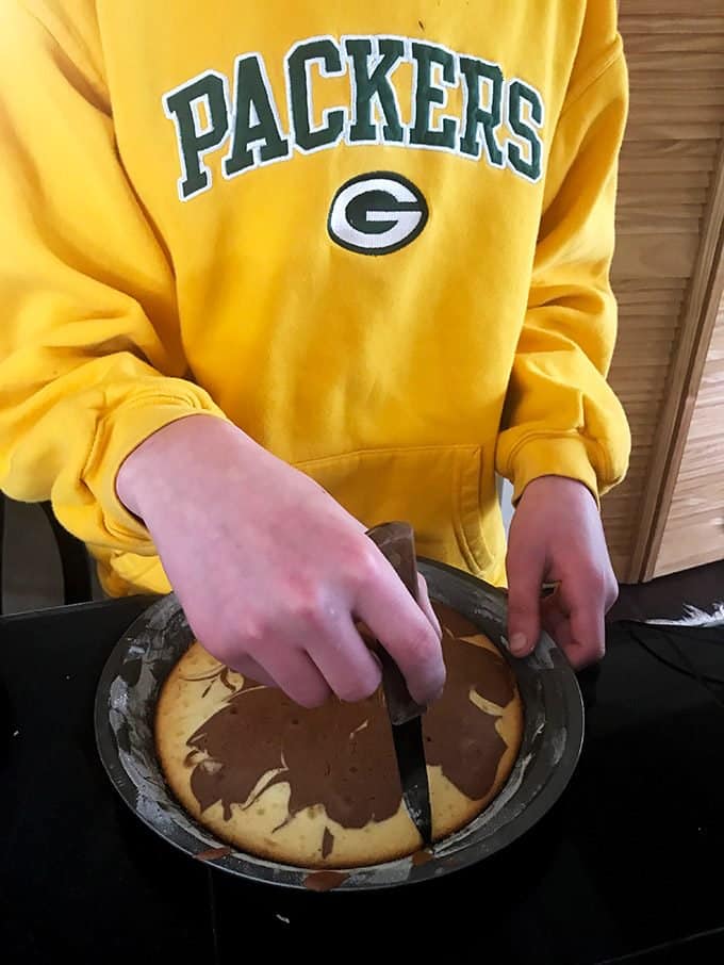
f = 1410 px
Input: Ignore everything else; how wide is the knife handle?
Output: I'd estimate 29 mm.
